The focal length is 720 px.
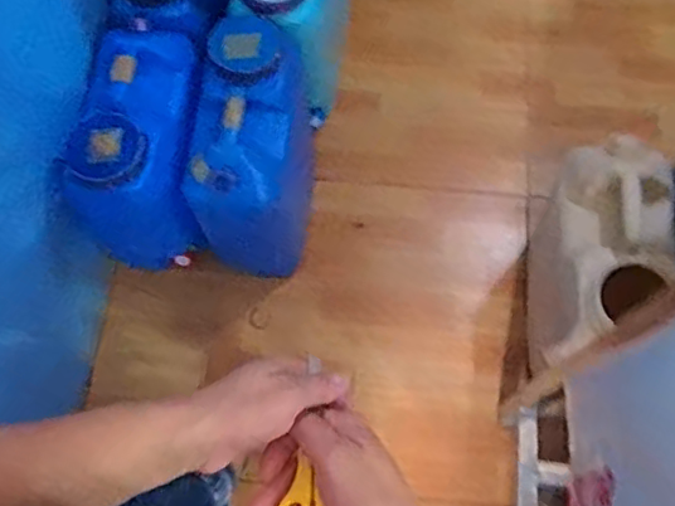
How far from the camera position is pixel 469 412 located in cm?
140.2

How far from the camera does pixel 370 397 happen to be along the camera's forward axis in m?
1.442

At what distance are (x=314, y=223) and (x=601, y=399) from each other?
36.14 inches

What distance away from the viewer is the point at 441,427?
140.7 centimetres

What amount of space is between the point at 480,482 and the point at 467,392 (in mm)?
166

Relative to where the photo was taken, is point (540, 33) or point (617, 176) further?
point (540, 33)

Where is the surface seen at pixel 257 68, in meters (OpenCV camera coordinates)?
(-0.131, -0.304, 1.160)

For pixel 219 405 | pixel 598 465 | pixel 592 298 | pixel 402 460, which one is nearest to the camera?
pixel 219 405

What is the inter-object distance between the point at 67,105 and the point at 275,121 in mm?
327

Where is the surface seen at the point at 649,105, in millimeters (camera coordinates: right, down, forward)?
(715, -341, 1616)

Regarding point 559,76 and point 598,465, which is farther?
point 559,76

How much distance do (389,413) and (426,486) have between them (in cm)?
14.9

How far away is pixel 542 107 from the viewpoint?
169.9 cm

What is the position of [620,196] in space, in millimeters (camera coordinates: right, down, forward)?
(428, -87, 1077)

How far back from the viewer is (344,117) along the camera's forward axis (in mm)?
1649

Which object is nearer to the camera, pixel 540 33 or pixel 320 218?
pixel 320 218

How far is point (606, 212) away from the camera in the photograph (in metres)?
1.096

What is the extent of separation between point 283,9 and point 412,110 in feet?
1.999

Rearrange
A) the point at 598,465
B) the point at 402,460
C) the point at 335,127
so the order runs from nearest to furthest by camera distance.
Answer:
1. the point at 598,465
2. the point at 402,460
3. the point at 335,127

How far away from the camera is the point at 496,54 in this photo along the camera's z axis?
1.720 m

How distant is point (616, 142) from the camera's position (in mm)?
1071

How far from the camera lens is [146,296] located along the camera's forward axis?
139.8 cm

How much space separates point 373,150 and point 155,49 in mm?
609
